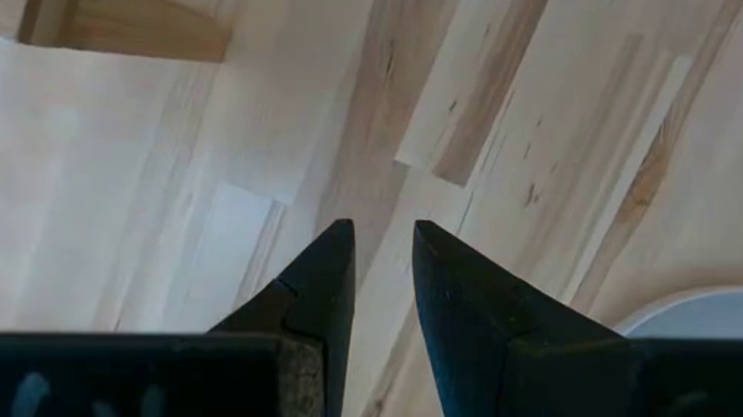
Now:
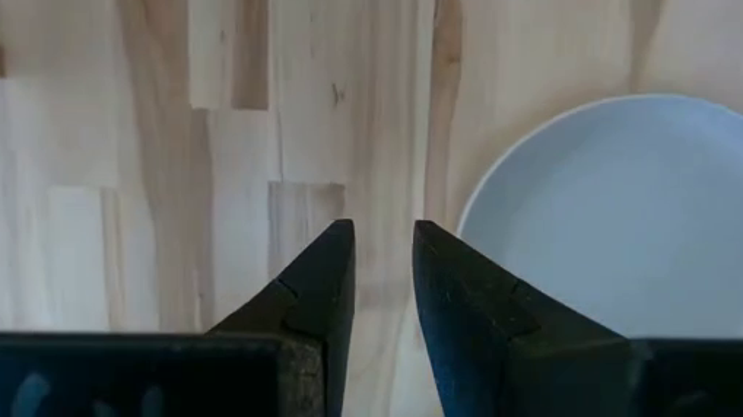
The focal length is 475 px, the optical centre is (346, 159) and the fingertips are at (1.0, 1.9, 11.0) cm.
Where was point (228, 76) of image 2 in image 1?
[442, 143]
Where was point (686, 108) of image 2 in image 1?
out of view
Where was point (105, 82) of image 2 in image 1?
[321, 106]
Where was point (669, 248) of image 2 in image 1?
out of view
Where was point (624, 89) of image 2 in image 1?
out of view
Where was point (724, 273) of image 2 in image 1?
out of view
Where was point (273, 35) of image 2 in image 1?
[499, 123]
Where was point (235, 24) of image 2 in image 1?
[471, 95]
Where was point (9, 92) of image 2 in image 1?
[219, 79]
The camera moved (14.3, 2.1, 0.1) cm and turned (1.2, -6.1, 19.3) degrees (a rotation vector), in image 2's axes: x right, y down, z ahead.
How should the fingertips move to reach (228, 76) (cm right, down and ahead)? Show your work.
Same point in image 1: (442, 143)
Lens distortion: small
Corrected for the turn = (442, 143) rotated by (-1.2, 6.1, -19.3) degrees = (485, 112)
Disparity in x = 485 - 228 = 257 px
Pixels from centre = 485 - 346 = 139 px
Depth = (focal length × move right - pixels from centre × move ahead) / disparity = (475 × 14.3 - 139 × 0.1) / 257 = (6792.5 - 13.9) / 257 = 6778.6 / 257 = 26.4 cm
Right of the camera = (x - centre x) × depth / focal length = (228 - 346) × 26.4 / 475 = -6.6 cm
Down from the camera = (y - centre y) × depth / focal length = (76 - 159) × 26.4 / 475 = -4.6 cm
From the fingertips = (right, down, depth) - fingertips = (-6.6, -4.6, 26.4) - (1.0, 1.9, 11.0) = (-7.6, -6.5, 15.4) cm
Between the fingers? no
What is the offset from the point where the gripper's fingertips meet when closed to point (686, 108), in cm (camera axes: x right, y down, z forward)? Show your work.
Same point in image 1: out of view, so can't triangulate
Estimated depth ≈ 24.9 cm
Right of the camera ≈ 18.1 cm
Down from the camera ≈ -2.7 cm
From the fingertips = (right, down, depth) - fingertips = (18.1, -2.7, 24.9) - (1.0, 1.9, 11.0) = (17.1, -4.6, 13.9) cm
Between the fingers? no
